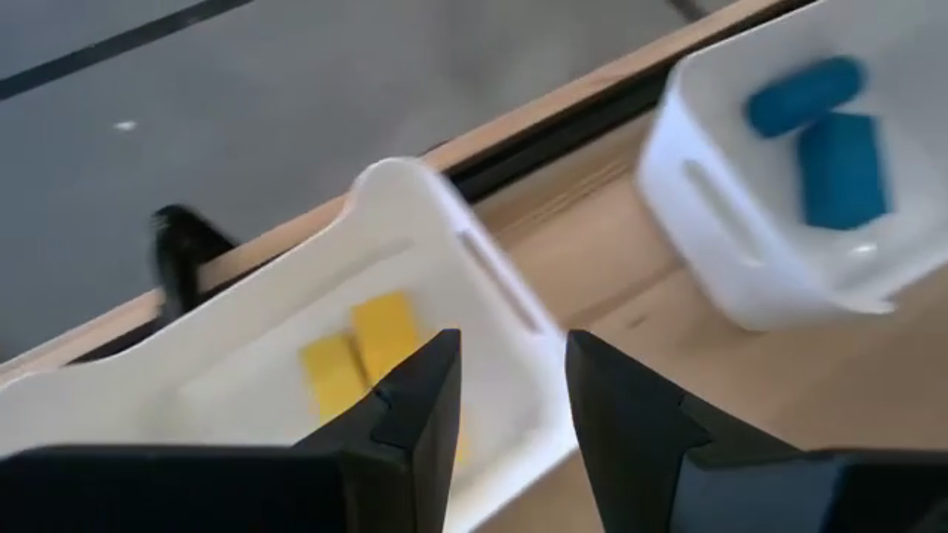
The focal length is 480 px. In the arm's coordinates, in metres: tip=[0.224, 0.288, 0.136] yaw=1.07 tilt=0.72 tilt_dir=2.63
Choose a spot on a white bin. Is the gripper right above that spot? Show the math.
White bin: at (788, 274)
Where the gripper would land: (496, 412)
Offset right in the image ≈ 0.122 m
Offset up in the image ≈ 0.050 m
Image right, in the arm's axes = (cos(yaw), sin(yaw)) = (cos(1.07), sin(1.07)) = (0.480, 0.877)
Image up, in the arm's axes = (-sin(yaw), cos(yaw)) = (-0.877, 0.480)
Move = offset right × image right + offset up × image up = 0.122 × (0.480, 0.877) + 0.050 × (-0.877, 0.480) = (0.015, 0.131) m
New position = tip + move = (0.224, 0.288) + (0.015, 0.131) = (0.239, 0.419) m
Distance to move = √(0.015² + 0.131²) = 0.132 m
Lined up (within 0.02 m)? 0.132 ≥ 0.02, so no
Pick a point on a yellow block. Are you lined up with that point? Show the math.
Yellow block: at (328, 356)
Where the gripper would land: (496, 412)
Offset right in the image ≈ -0.086 m
Offset up in the image ≈ 0.027 m
Image right, in the arm's axes = (cos(yaw), sin(yaw)) = (cos(1.07), sin(1.07)) = (0.480, 0.877)
Image up, in the arm's axes = (-sin(yaw), cos(yaw)) = (-0.877, 0.480)
Move = offset right × image right + offset up × image up = -0.086 × (0.480, 0.877) + 0.027 × (-0.877, 0.480) = (-0.065, -0.062) m
New position = tip + move = (0.224, 0.288) + (-0.065, -0.062) = (0.159, 0.226) m
Distance to move = √((-0.065)² + (-0.062)²) = 0.090 m
Lined up (within 0.02 m)? 0.090 ≥ 0.02, so no
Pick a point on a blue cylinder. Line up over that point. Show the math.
Blue cylinder: at (802, 96)
Where the gripper would land: (496, 412)
Offset right in the image ≈ 0.182 m
Offset up in the image ≈ 0.175 m
Image right, in the arm's axes = (cos(yaw), sin(yaw)) = (cos(1.07), sin(1.07)) = (0.480, 0.877)
Image up, in the arm's axes = (-sin(yaw), cos(yaw)) = (-0.877, 0.480)
Move = offset right × image right + offset up × image up = 0.182 × (0.480, 0.877) + 0.175 × (-0.877, 0.480) = (-0.066, 0.244) m
New position = tip + move = (0.224, 0.288) + (-0.066, 0.244) = (0.158, 0.532) m
Distance to move = √((-0.066)² + 0.244²) = 0.253 m
Already lined up (within 0.02 m)? 0.253 ≥ 0.02, so no
